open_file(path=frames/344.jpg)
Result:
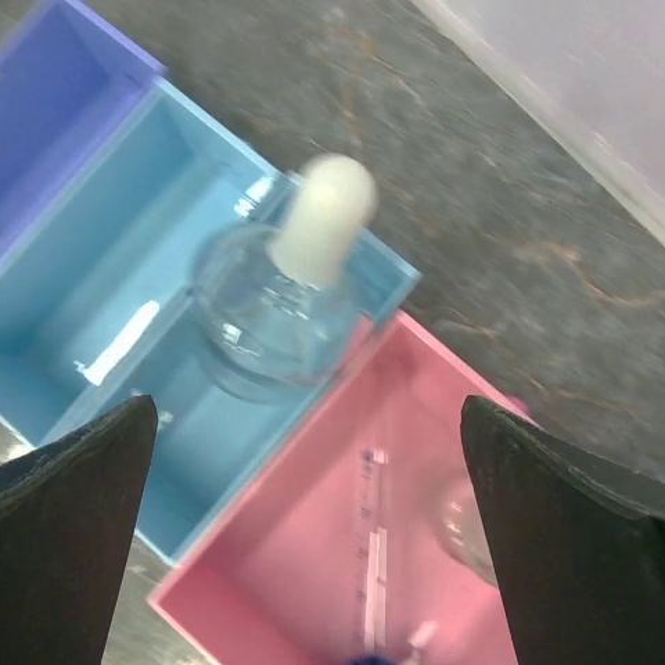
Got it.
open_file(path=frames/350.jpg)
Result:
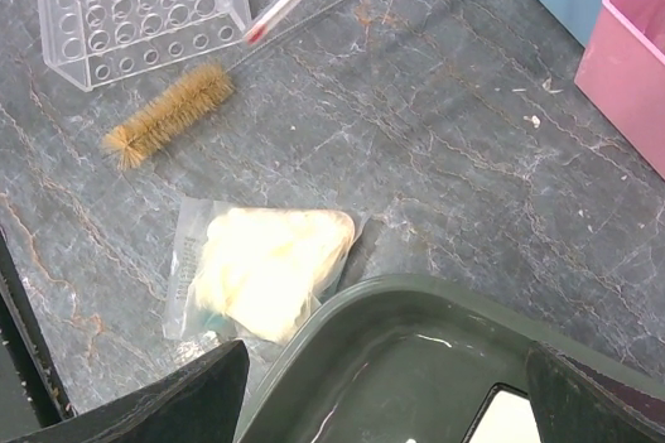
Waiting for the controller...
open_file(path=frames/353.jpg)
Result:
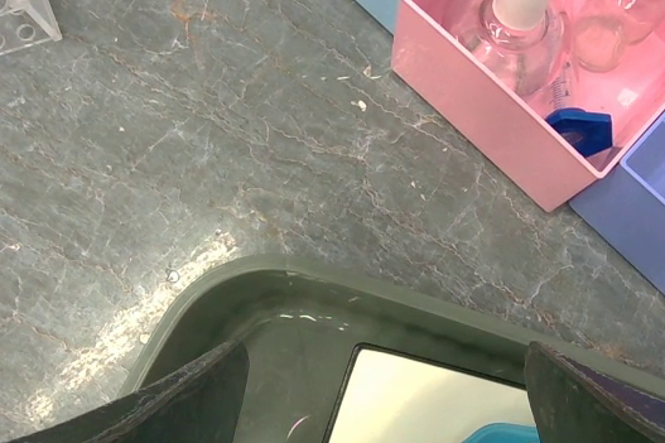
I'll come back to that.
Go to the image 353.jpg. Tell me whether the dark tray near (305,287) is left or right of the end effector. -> left
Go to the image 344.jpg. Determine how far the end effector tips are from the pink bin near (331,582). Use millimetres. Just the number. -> 184
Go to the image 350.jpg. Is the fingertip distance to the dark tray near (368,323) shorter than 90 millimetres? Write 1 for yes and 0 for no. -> 0
